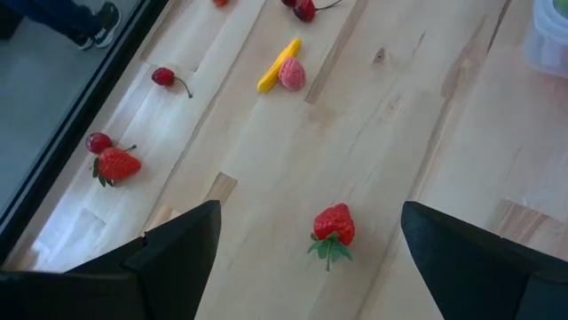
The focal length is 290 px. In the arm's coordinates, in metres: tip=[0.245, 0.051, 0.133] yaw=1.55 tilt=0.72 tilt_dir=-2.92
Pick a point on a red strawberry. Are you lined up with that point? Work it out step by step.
Red strawberry: at (335, 226)
Spot straight below the gripper: (332, 239)
Gap right in the image ≈ 0.003 m
Gap up in the image ≈ 0.009 m
Image right, in the arm's axes = (cos(yaw), sin(yaw)) = (cos(1.55), sin(1.55)) = (0.021, 1.000)
Image up, in the arm's axes = (-sin(yaw), cos(yaw)) = (-1.000, 0.021)
Move = gap right × image right + gap up × image up = 0.003 × (0.021, 1.000) + 0.009 × (-1.000, 0.021) = (-0.009, 0.003) m
New position = tip + move = (0.245, 0.051) + (-0.009, 0.003) = (0.236, 0.054) m
Distance to move = √((-0.009)² + 0.003²) = 0.009 m
Lined up (within 0.02 m)? 0.009 < 0.02, so yes
